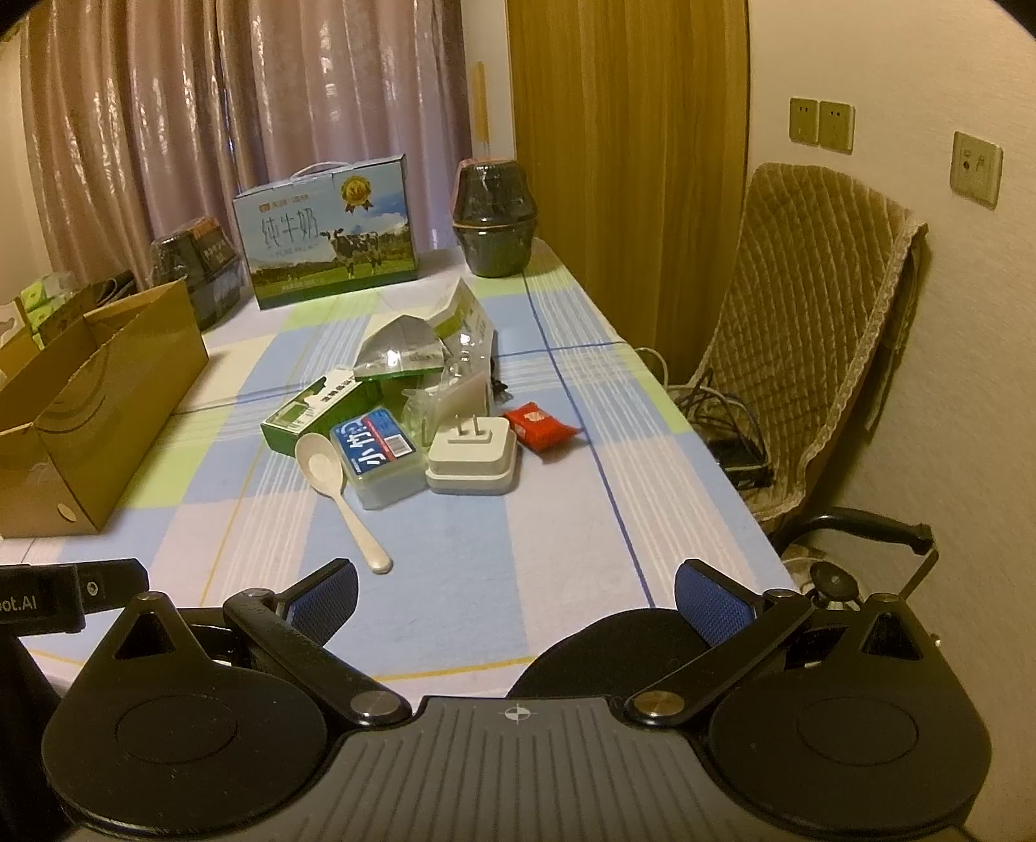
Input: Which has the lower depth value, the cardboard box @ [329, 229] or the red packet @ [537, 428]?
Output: red packet
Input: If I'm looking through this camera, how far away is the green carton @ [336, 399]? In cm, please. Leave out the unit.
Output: 42
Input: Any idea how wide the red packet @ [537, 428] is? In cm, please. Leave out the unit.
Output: 3
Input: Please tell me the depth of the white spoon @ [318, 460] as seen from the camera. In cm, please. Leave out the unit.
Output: 38
